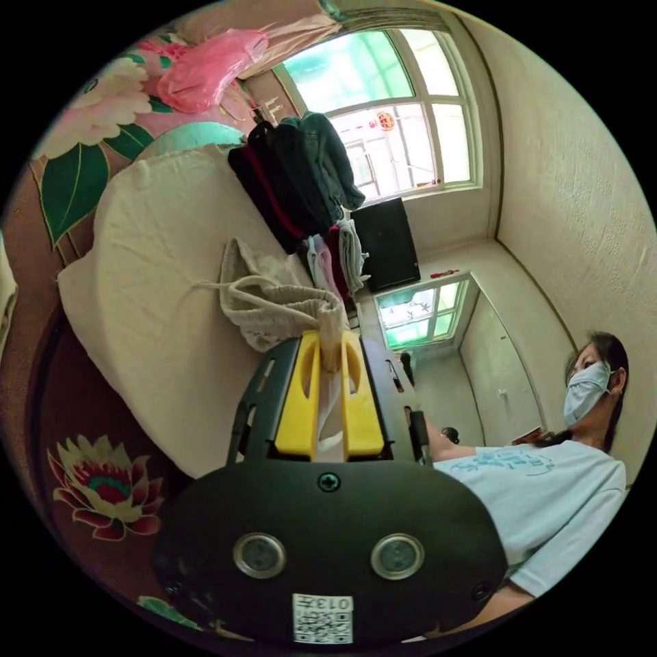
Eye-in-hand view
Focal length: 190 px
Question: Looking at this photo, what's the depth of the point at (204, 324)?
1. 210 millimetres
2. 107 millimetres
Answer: 1

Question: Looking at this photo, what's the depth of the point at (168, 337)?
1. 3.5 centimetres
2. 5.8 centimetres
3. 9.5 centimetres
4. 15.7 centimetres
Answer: 4

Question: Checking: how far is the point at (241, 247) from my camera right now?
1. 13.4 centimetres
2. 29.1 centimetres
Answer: 2

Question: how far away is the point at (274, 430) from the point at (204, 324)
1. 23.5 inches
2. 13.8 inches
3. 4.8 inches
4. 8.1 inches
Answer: 4

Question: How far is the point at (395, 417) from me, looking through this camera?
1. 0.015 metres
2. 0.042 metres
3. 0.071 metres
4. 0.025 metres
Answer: 3

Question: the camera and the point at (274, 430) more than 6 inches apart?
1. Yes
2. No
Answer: 2

